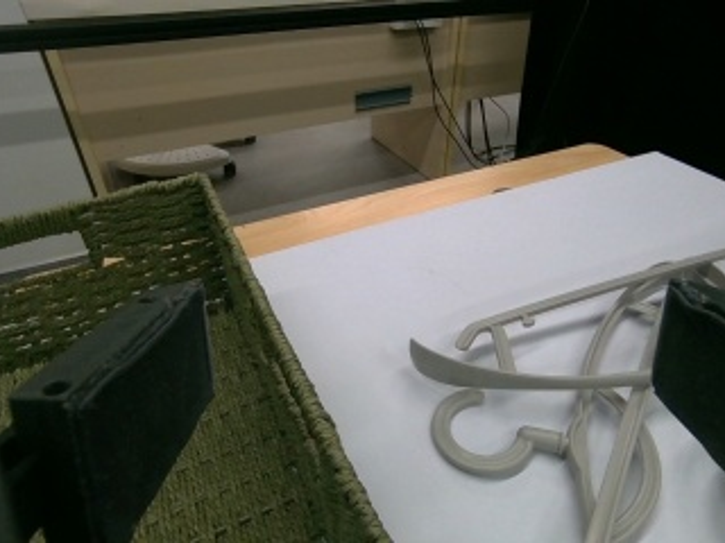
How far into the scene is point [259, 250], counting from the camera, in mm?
508
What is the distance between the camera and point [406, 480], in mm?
287
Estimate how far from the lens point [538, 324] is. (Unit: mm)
395
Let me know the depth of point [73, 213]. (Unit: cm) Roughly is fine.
32
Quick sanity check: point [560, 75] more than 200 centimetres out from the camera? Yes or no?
No
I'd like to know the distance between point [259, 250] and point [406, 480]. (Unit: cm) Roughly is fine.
30
